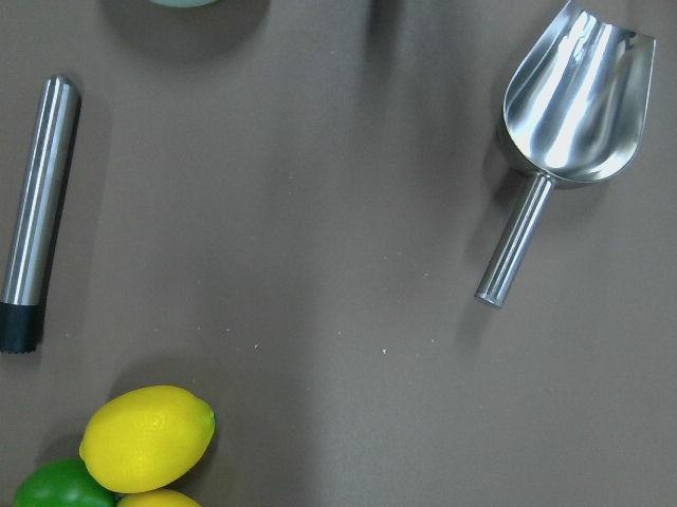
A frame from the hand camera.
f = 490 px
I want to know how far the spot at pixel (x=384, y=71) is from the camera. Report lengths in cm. approx. 37.4 centimetres
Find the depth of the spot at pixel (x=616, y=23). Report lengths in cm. approx. 37.2 centimetres
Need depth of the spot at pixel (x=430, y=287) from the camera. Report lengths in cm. approx. 36.9 centimetres
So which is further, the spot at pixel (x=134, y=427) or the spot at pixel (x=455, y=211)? the spot at pixel (x=455, y=211)
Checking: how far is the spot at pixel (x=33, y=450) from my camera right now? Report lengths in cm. approx. 37.3 centimetres
